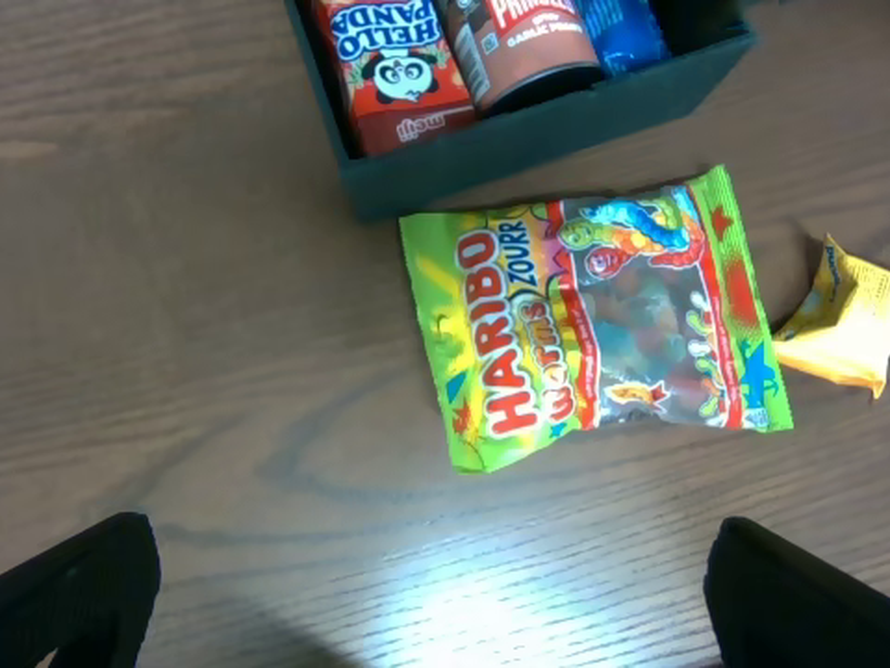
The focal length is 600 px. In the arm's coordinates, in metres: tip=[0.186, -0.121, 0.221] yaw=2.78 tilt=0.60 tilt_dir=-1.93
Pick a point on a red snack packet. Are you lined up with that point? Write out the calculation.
Red snack packet: pixel (408, 99)
Where the gripper would land if lowered vertically: (423, 458)
Error right in the picture ≈ -0.010 m
Error up in the picture ≈ 0.176 m
Picture right, in the arm's axes = (cos(yaw), sin(yaw)) = (cos(2.78), sin(2.78)) = (-0.935, 0.354)
Picture up, in the arm's axes = (-sin(yaw), cos(yaw)) = (-0.354, -0.935)
Move = error right × picture right + error up × picture up = -0.010 × (-0.935, 0.354) + 0.176 × (-0.354, -0.935) = (-0.053, -0.168) m
Target = tip + move = (0.186, -0.121) + (-0.053, -0.168) = (0.133, -0.289) m
Distance to move = √((-0.053)² + (-0.168)²) = 0.176 m
Lined up (within 0.02 m)? 0.176 ≥ 0.02, so no
